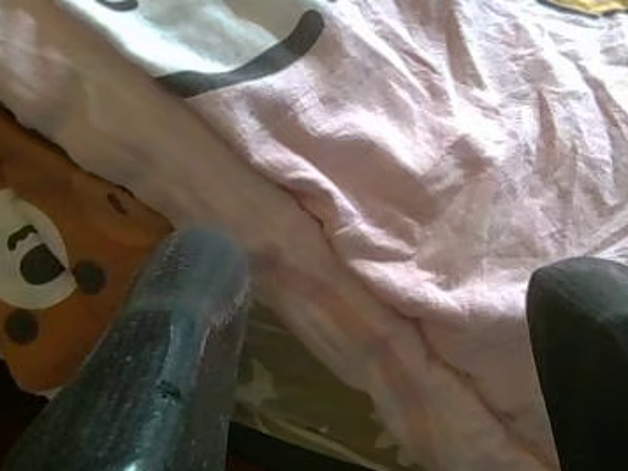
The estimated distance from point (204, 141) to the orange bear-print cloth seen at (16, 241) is 10.2 centimeters.
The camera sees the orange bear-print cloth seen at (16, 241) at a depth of 31.8 centimeters.
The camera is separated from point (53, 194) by 30.8 centimeters.
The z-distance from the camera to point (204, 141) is 28.6 centimeters.
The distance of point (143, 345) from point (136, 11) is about 25.5 centimeters.
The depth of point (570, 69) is 31.3 centimeters.
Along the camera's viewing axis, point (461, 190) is 29.2 centimeters out.
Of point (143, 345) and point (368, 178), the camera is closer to point (143, 345).
